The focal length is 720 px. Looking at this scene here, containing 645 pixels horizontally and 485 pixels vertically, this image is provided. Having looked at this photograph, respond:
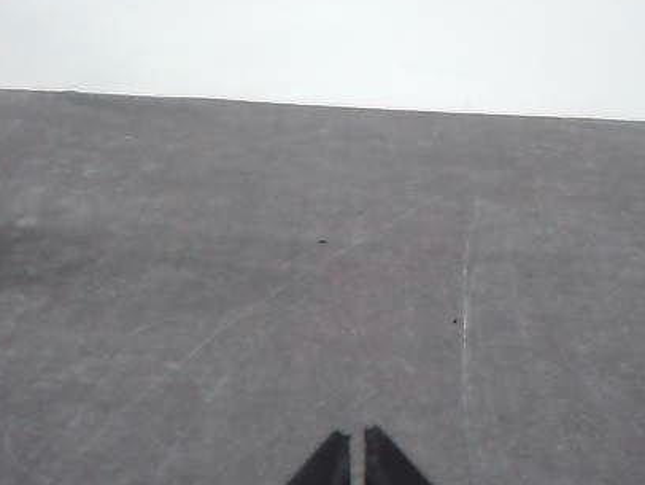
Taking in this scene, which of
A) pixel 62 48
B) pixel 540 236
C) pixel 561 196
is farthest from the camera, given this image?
pixel 62 48

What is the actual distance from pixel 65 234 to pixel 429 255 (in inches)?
8.85

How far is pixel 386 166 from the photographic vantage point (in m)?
0.581

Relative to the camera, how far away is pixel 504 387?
335 millimetres

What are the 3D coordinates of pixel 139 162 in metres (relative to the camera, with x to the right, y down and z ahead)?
(-0.140, -0.060, 0.561)

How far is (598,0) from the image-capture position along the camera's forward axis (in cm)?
66.2

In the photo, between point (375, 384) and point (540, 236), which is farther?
point (540, 236)

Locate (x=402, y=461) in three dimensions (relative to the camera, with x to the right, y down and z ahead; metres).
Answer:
(0.013, 0.034, 0.110)

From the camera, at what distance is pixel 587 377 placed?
0.346 metres

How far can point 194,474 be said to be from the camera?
0.279 meters

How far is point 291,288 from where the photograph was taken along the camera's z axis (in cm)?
40.6

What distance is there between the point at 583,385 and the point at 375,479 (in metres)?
0.266

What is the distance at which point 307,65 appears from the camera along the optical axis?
0.696m

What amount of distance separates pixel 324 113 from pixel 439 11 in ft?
0.458

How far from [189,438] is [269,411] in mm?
36

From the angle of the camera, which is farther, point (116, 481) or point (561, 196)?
point (561, 196)

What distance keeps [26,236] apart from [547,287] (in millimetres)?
315

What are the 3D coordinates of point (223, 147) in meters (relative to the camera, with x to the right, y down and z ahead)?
(-0.082, -0.078, 0.603)

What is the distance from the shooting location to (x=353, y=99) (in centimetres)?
71.0

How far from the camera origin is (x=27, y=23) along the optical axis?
27.00 inches

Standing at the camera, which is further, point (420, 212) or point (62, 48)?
point (62, 48)

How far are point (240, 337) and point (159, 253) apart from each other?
10.1cm

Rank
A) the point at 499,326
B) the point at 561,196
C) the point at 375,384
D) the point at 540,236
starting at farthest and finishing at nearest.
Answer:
the point at 561,196 > the point at 540,236 > the point at 499,326 > the point at 375,384
